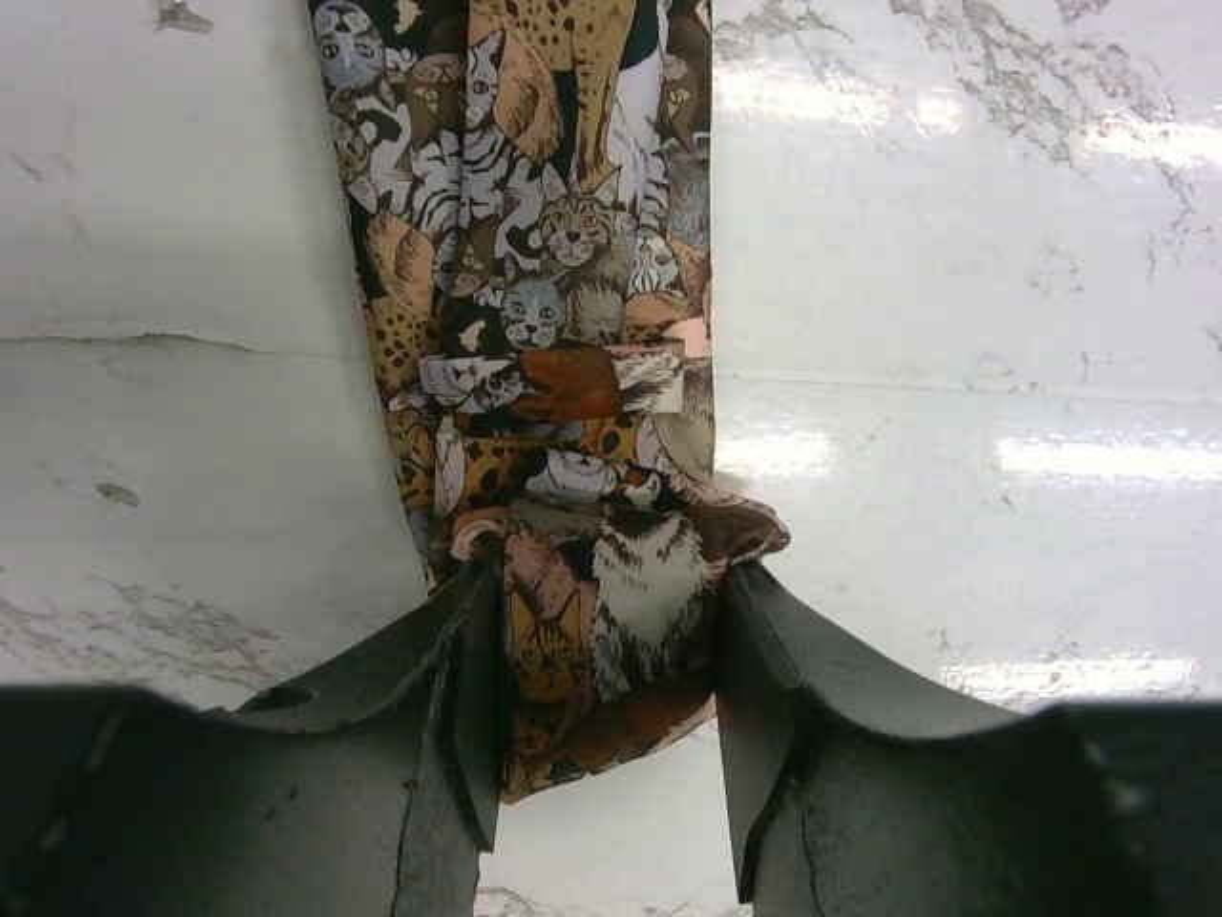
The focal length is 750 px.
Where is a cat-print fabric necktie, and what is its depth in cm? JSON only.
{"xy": [524, 138], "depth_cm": 12.2}
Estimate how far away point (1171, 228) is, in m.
0.163
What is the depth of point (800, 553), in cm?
17.1
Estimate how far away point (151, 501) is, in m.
0.142
